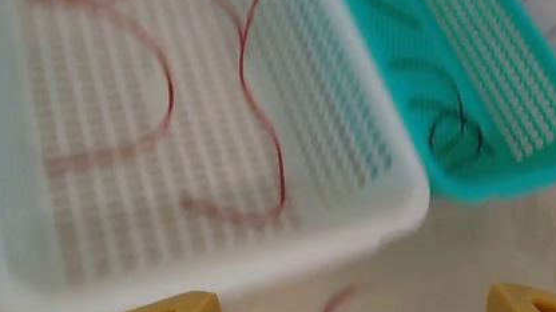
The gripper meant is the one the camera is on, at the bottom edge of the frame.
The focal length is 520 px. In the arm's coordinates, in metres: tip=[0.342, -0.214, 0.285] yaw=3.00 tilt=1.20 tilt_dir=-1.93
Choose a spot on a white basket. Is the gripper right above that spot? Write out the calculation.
White basket: pixel (70, 250)
Going straight down, the gripper lands: below the image
Offset right in the image: about -0.050 m
Offset up in the image: about 0.106 m
Image right, in the arm's axes = (cos(yaw), sin(yaw)) = (cos(3.00), sin(3.00)) = (-0.990, 0.141)
Image up, in the arm's axes = (-sin(yaw), cos(yaw)) = (-0.141, -0.990)
Move = offset right * image right + offset up * image up = -0.050 * (-0.990, 0.141) + 0.106 * (-0.141, -0.990) = (0.035, -0.112) m
Goal = tip + move = (0.342, -0.214) + (0.035, -0.112) = (0.377, -0.326) m
Distance to move = sqrt(0.035^2 + (-0.112)^2) = 0.117 m
Lined up (within 0.02 m)? 0.117 >= 0.02, so no
